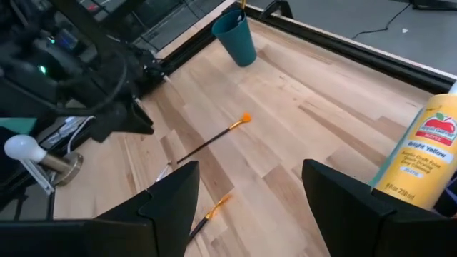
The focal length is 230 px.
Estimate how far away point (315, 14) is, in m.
2.02
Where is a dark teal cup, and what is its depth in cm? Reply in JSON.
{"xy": [237, 31], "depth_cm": 48.3}
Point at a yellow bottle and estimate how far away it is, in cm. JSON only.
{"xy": [421, 170], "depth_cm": 21.9}
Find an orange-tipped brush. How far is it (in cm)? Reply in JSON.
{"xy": [245, 120], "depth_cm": 46.6}
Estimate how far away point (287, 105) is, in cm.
44.2
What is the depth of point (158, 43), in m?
3.09
